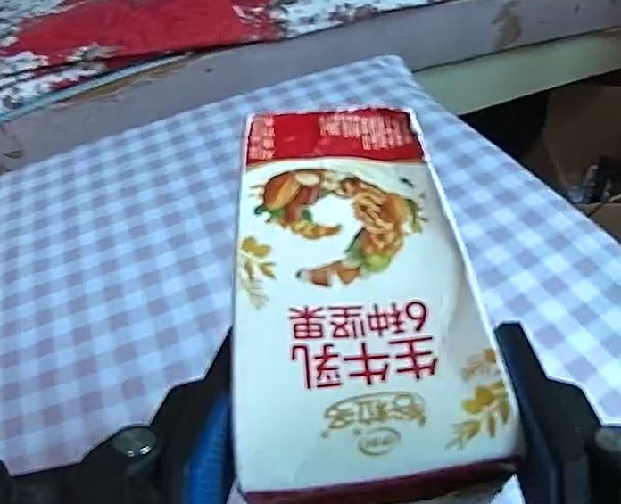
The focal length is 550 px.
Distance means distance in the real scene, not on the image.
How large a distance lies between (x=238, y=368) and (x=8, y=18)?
0.801 meters

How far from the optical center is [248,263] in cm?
11.8

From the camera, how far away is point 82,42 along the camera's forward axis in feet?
1.822

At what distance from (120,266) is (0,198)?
0.636 feet

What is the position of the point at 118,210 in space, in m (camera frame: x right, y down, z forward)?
(-0.163, -0.032, 0.441)

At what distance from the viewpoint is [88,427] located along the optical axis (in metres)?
0.292

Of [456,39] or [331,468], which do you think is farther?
[456,39]

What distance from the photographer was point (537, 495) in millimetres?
76

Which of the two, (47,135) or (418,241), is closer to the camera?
(418,241)

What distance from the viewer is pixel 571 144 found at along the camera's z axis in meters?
1.017

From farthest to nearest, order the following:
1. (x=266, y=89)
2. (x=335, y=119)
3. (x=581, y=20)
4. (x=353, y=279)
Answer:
(x=581, y=20), (x=266, y=89), (x=335, y=119), (x=353, y=279)

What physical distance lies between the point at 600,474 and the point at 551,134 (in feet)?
3.524

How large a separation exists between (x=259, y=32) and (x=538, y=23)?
0.460 meters

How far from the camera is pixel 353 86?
54.6cm

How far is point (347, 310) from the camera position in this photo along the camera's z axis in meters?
0.107

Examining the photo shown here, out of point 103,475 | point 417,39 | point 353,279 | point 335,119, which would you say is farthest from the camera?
point 417,39

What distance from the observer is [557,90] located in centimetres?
97.9

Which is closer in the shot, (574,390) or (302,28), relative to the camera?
(574,390)

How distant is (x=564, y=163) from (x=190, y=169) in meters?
0.857

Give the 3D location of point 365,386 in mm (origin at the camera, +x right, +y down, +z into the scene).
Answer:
(9, 24, 96)

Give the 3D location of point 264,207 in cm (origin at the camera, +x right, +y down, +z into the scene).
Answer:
(-1.1, -1.0, 12.8)

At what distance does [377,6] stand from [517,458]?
0.644 m

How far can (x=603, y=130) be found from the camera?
1.001 metres
